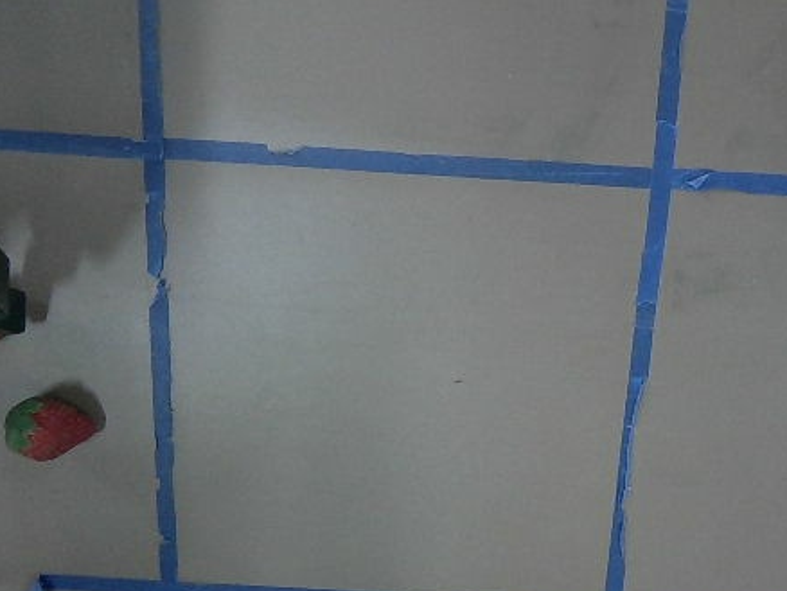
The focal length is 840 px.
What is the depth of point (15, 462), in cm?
43.6
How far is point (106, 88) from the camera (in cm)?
38.9
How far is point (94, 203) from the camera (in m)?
0.402
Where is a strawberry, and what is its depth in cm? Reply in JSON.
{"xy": [47, 426], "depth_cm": 40.2}
